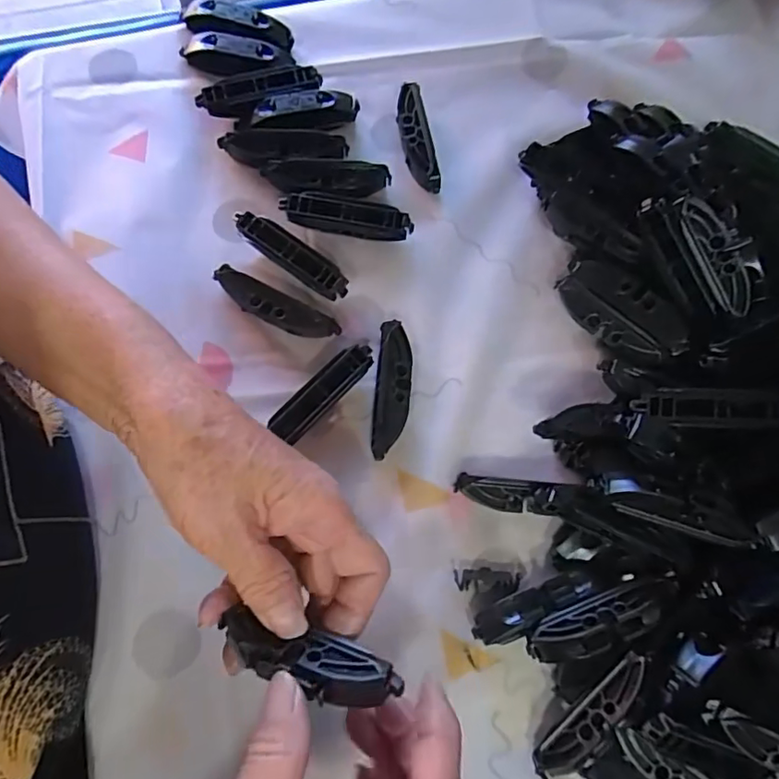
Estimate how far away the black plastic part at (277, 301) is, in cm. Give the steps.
Edge pixels: (213, 273), (337, 335)
Real span ≈ 8.4 cm
Span in the image = √((337 − 213)² + (335 − 273)²) = 139 px
Focal length ≈ 540 px
Distance = focal length × real span / span in the image = 540 × 8.4 / 139 = 32.6 cm
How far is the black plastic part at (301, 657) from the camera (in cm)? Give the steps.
Edge pixels: (218, 628), (404, 690)
Real span ≈ 8.0 cm
Span in the image = √((404 − 218)² + (690 − 628)²) = 196 px
Distance = focal length × real span / span in the image = 540 × 8.0 / 196 = 22.0 cm
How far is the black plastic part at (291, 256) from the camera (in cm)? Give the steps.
Edge pixels: (236, 214), (347, 293)
Real span ≈ 8.5 cm
Span in the image = √((347 − 236)² + (293 − 214)²) = 136 px
Distance = focal length × real span / span in the image = 540 × 8.5 / 136 = 33.8 cm
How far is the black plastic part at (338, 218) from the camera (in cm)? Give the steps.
Edge pixels: (278, 207), (414, 227)
Real span ≈ 8.7 cm
Span in the image = √((414 − 278)² + (227 − 207)²) = 137 px
Distance = focal length × real span / span in the image = 540 × 8.7 / 137 = 34.3 cm
